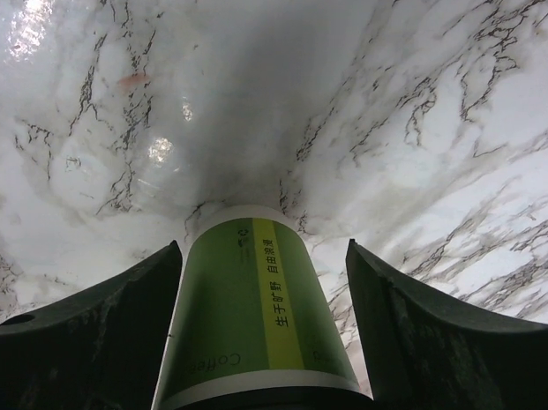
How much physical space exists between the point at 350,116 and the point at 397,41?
0.036 metres

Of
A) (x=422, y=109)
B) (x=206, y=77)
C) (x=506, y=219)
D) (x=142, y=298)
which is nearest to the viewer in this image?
(x=142, y=298)

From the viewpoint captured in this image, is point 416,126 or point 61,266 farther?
point 61,266

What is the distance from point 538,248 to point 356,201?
157 millimetres

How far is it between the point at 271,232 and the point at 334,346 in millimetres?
61

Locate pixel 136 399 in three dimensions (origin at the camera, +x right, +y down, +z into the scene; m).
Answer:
(-0.039, 0.055, 0.097)

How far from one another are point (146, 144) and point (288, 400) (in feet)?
0.390

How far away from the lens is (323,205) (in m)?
0.194

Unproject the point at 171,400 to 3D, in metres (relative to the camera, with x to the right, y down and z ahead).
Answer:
(-0.031, 0.059, 0.104)

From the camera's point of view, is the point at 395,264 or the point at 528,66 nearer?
the point at 528,66

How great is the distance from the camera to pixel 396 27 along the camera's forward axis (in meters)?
0.136

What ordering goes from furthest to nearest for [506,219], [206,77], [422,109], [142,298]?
[506,219], [422,109], [206,77], [142,298]

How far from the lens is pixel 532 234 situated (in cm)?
23.4

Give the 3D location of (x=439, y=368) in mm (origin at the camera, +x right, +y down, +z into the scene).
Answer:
(31, 31, 65)

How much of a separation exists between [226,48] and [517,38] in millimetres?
122

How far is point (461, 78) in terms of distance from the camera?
153 millimetres

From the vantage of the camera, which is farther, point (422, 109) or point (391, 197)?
point (391, 197)

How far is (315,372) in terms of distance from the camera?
0.106 meters

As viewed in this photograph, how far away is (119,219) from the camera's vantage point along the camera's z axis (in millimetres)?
183

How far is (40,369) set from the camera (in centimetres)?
5.9

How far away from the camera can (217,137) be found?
0.521 ft

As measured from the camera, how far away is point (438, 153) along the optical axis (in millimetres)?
179

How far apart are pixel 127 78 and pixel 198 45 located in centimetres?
3.2
